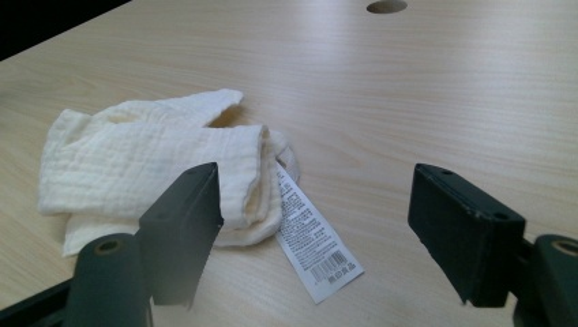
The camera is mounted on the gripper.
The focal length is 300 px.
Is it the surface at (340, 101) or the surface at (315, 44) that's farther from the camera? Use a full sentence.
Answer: Of the surface at (340, 101) and the surface at (315, 44), the one farther from the camera is the surface at (315, 44).
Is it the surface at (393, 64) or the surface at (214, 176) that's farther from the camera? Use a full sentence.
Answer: Of the surface at (393, 64) and the surface at (214, 176), the one farther from the camera is the surface at (393, 64).
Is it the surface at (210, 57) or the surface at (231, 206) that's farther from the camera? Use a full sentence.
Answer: Of the surface at (210, 57) and the surface at (231, 206), the one farther from the camera is the surface at (210, 57).
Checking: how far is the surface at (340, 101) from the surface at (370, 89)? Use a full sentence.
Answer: Taking depth into account, the surface at (340, 101) and the surface at (370, 89) are 29 mm apart.
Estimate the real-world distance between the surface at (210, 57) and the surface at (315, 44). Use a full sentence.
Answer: The surface at (315, 44) lies at a distance from the surface at (210, 57) of about 123 mm.
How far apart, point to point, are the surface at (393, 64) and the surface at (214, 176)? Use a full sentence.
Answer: The estimated distance from the surface at (214, 176) to the surface at (393, 64) is 235 mm.
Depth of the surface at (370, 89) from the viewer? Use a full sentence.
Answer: From the lens, the surface at (370, 89) is about 250 mm away.
